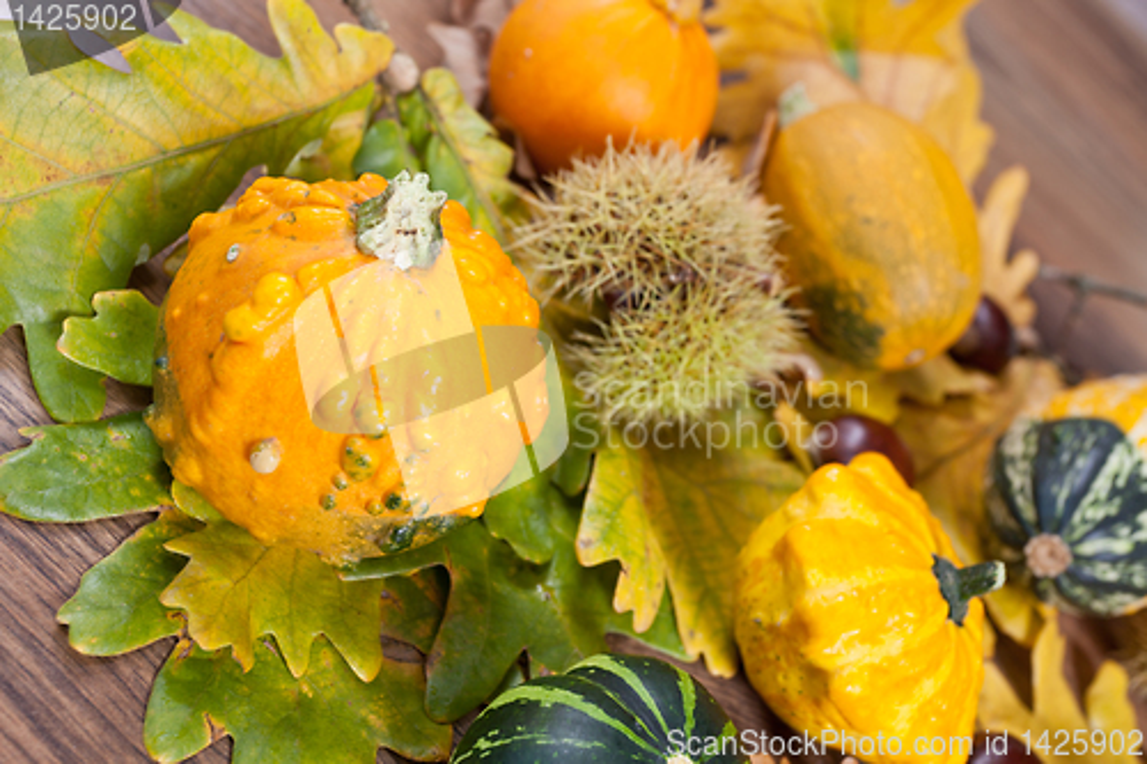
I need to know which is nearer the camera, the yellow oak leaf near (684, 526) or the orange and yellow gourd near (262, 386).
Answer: The orange and yellow gourd, I think.
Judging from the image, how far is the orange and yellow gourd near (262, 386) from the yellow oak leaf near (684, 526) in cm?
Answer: ~13.9 centimetres
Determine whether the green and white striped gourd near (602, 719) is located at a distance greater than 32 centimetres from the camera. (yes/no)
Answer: no
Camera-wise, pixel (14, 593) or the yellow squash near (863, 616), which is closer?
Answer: Pixel (14, 593) is in front.
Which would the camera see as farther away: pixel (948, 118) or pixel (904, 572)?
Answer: Pixel (948, 118) is the farther one.
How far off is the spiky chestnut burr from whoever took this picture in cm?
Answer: Maybe 27.1 centimetres.
